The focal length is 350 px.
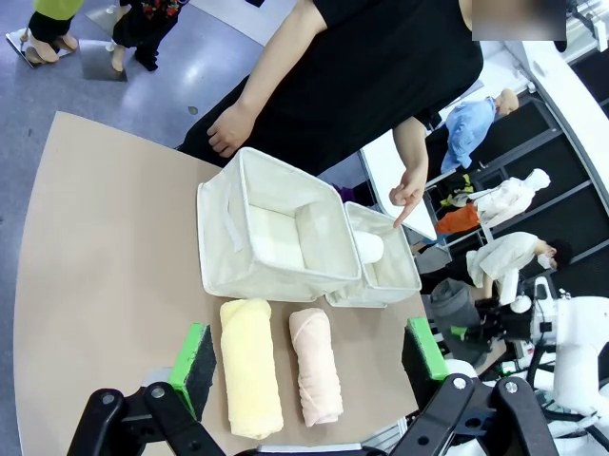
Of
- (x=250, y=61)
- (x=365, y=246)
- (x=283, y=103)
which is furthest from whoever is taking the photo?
(x=250, y=61)

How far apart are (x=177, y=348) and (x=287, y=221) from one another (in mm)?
397

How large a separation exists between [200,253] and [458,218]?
9.907 feet

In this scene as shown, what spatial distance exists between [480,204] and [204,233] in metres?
3.00

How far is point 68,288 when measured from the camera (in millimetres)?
374

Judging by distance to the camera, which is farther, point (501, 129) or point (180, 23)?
point (501, 129)

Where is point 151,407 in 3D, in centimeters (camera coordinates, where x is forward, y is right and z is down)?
(8.7, -4.5, 5.2)

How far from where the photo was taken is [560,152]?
3689mm

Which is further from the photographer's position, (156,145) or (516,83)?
(516,83)

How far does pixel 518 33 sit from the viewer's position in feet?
1.61

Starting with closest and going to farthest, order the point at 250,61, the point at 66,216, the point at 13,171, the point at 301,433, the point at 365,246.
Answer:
1. the point at 66,216
2. the point at 301,433
3. the point at 365,246
4. the point at 13,171
5. the point at 250,61

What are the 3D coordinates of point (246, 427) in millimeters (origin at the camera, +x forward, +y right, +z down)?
(426, -78, 271)

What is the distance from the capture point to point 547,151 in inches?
151.09

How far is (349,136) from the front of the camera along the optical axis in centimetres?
76.2

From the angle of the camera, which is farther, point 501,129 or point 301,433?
point 501,129

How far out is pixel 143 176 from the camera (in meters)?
0.54

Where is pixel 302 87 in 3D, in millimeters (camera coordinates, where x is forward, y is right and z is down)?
(664, -2, -298)

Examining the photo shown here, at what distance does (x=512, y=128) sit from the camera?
425.3 cm

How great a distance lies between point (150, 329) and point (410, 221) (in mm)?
1278

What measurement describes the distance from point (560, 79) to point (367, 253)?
4834 millimetres

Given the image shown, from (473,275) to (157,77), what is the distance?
7.919 ft

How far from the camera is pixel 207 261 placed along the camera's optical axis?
556 mm

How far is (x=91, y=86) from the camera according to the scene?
1.44 meters
